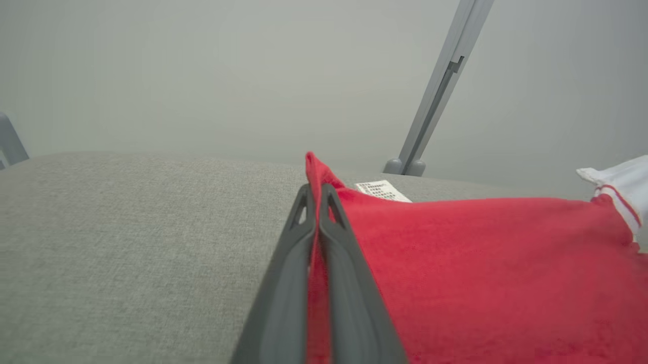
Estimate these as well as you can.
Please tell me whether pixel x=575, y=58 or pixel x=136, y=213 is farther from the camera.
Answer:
Pixel x=575, y=58
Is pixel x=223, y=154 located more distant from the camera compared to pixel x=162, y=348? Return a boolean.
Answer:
True
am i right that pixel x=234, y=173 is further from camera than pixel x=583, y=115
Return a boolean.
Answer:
False
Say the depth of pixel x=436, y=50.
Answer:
Approximately 51.0 cm
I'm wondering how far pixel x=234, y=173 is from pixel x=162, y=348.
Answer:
Approximately 18.7 cm
